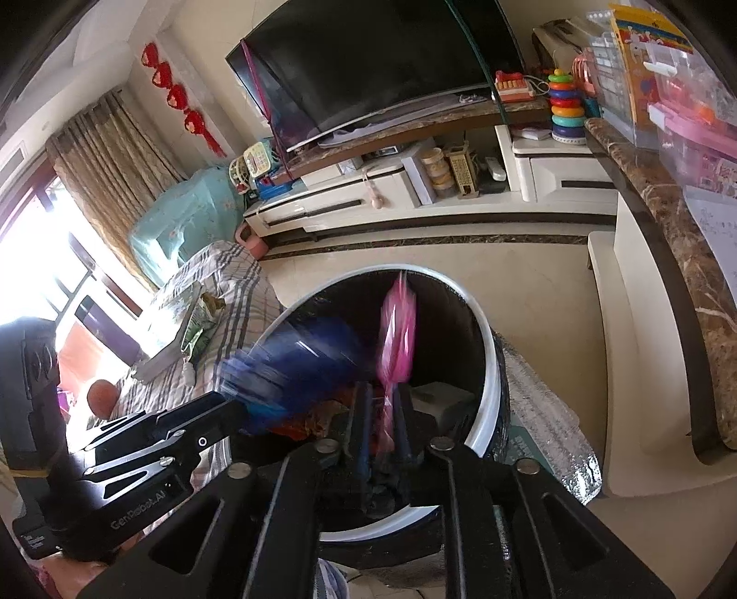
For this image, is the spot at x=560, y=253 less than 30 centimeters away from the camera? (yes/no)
no
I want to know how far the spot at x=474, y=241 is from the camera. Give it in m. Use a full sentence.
The spot at x=474, y=241 lies at roughly 0.970 meters from the camera.
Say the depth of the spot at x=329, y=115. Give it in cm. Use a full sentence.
The spot at x=329, y=115 lies at roughly 105.3 centimeters from the camera.
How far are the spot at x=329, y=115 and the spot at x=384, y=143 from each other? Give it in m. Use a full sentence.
The 3D distance between the spot at x=329, y=115 and the spot at x=384, y=143 comes to 0.405 meters.
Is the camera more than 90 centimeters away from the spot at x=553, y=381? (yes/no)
no
